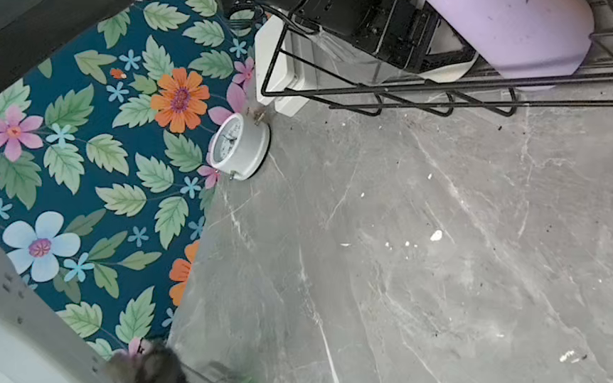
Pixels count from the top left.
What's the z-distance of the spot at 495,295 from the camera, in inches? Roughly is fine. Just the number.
15
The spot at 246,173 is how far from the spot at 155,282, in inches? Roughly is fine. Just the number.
10
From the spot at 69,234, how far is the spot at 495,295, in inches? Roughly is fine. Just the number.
26
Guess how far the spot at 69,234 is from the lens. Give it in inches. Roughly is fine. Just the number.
32
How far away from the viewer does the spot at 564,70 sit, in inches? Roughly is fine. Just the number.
13
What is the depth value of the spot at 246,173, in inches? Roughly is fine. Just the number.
29
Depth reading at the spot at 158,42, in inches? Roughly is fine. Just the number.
34
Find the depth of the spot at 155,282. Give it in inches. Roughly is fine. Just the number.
35
